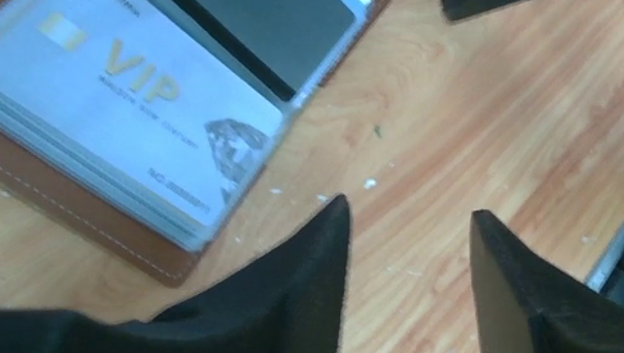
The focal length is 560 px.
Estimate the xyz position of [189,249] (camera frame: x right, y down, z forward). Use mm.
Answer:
(-42, 26, 208)

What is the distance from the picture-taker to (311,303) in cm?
8.8

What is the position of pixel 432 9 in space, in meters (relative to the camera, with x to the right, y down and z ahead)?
(0.064, -0.089, 0.286)

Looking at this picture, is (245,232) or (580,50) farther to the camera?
(580,50)

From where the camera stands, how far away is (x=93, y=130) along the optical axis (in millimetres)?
193

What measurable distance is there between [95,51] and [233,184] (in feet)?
0.21

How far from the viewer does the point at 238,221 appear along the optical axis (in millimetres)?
227

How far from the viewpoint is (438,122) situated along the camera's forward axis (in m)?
0.28

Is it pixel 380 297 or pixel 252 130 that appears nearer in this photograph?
pixel 252 130

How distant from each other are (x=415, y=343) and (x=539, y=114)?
0.16 meters

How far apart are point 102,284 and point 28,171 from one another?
44 mm

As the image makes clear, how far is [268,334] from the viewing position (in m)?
0.07

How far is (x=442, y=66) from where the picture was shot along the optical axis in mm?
286

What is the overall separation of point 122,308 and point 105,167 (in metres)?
0.05

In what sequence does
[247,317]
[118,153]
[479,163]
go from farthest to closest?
1. [479,163]
2. [118,153]
3. [247,317]

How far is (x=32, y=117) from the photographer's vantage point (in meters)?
0.19

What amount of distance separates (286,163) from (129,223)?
2.59 inches

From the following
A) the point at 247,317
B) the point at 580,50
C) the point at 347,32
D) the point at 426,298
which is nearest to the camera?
the point at 247,317

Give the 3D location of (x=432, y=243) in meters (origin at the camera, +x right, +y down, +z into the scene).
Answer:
(0.059, 0.033, 0.270)

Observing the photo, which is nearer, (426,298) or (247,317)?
(247,317)

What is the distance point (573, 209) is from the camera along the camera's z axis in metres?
0.33

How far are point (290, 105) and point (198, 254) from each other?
67mm

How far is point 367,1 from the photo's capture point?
0.25 meters
